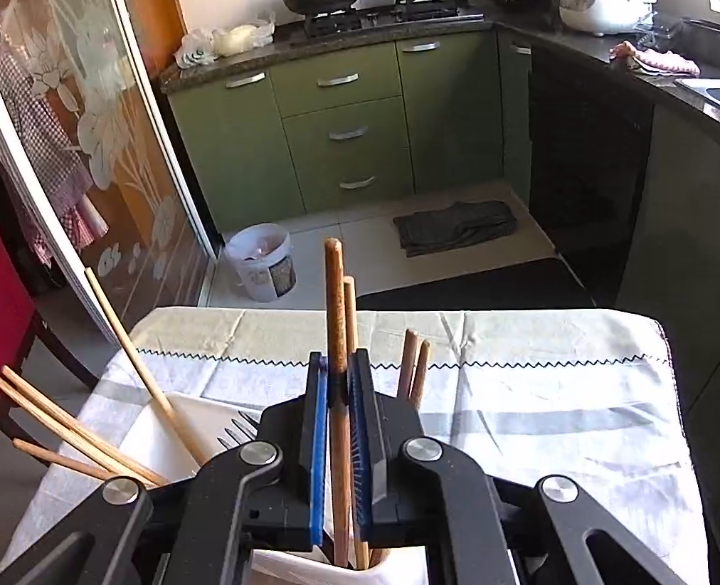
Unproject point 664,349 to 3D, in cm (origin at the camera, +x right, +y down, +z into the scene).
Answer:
(30.0, 6.1, 35.4)

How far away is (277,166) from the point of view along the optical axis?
5.480ft

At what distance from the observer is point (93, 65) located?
37.42 inches

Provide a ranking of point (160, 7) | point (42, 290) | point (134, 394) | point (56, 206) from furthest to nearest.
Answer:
point (42, 290), point (160, 7), point (56, 206), point (134, 394)

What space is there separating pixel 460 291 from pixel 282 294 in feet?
2.120

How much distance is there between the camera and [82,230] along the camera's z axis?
882 mm

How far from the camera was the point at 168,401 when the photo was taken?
0.703 feet

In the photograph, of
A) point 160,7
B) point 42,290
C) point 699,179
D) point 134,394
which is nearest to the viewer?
point 134,394

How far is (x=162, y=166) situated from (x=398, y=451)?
62.30 inches

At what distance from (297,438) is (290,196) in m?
1.759

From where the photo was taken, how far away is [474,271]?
1537 millimetres

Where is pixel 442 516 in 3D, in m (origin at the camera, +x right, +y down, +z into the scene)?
(0.014, 0.038, 0.066)

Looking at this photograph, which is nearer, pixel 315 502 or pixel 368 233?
pixel 315 502

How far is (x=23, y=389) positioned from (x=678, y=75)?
1.151m

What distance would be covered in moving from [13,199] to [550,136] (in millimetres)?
1660

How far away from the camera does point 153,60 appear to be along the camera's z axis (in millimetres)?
1366

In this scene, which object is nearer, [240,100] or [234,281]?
[240,100]

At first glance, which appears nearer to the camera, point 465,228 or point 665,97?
point 665,97

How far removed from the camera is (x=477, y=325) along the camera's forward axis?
1.387 ft

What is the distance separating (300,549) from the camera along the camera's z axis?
0.228 ft

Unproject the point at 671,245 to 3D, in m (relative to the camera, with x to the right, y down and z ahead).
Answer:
(0.690, -0.088, 0.784)

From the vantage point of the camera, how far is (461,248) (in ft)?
5.392

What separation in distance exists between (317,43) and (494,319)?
133.7cm
